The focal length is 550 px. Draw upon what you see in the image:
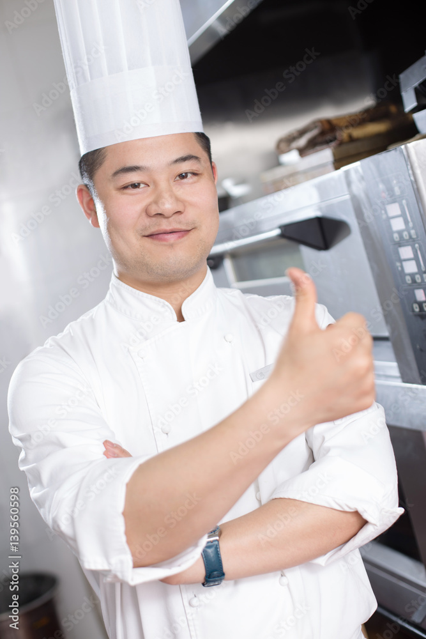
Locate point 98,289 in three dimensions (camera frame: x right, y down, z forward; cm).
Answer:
(-52, -14, 248)

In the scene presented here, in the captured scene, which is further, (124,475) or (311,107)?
(311,107)

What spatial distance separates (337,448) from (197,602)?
34cm

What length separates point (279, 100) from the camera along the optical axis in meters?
2.05

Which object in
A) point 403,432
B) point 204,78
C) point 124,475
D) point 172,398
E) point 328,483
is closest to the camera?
point 124,475

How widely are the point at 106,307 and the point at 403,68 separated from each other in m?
1.15

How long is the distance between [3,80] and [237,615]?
2229mm

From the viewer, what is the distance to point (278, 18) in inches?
72.4

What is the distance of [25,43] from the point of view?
2.33 meters

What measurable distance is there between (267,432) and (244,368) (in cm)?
49

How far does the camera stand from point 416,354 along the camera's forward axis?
118 cm

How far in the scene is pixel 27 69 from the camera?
233 cm

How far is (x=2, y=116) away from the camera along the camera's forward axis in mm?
2301

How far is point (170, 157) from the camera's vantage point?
3.34 ft

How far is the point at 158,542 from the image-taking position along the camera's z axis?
63 cm

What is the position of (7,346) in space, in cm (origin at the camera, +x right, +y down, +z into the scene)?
(-87, 11, 231)

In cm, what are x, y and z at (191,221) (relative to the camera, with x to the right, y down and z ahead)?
(-4, -18, 101)

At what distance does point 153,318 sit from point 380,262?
1.72 ft

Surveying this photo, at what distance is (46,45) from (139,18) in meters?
1.51

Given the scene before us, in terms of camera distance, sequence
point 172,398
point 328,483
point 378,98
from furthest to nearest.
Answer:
point 378,98 > point 172,398 > point 328,483

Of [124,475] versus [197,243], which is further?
[197,243]

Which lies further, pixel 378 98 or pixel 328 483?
pixel 378 98

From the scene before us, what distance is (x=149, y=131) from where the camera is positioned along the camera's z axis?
103 centimetres
